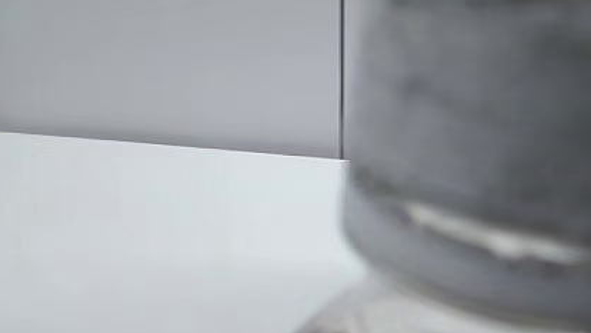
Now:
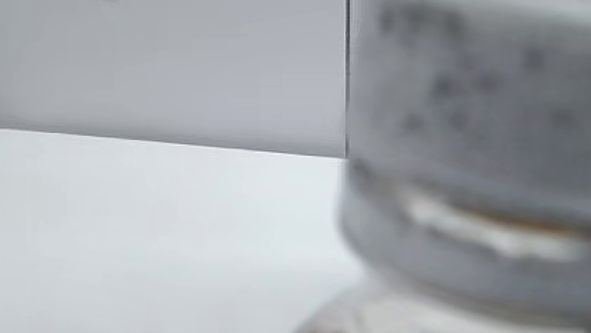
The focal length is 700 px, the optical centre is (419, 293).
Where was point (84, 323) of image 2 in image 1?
[80, 326]
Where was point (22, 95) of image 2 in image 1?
[16, 97]
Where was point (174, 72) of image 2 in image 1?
[169, 74]
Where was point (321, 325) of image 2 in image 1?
[323, 325]
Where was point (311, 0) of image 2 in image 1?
[305, 1]
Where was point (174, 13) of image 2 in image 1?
[168, 15]
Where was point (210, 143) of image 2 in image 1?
[205, 145]
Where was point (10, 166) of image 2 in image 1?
[5, 169]
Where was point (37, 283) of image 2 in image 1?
[33, 286]
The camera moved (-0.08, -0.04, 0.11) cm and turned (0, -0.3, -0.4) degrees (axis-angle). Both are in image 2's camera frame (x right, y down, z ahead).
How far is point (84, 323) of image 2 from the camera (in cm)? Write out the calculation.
Match in image 1: (80, 326)
Lens distortion: small
With the camera's turn undone = (80, 326) rotated by (0, 0.3, 0.4) degrees = (84, 324)
Disparity in y = 324 - 323 = 1 px, too small to triangulate
Depth by eye ≈ 39.6 cm
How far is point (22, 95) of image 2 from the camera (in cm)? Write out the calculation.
Match in image 1: (16, 97)
Lens distortion: small
With the camera's turn undone = (16, 97) rotated by (0, 0.3, 0.4) degrees = (22, 95)
Disparity in x = 22 - 22 = 0 px, too small to triangulate
Depth by eye ≈ 65.8 cm
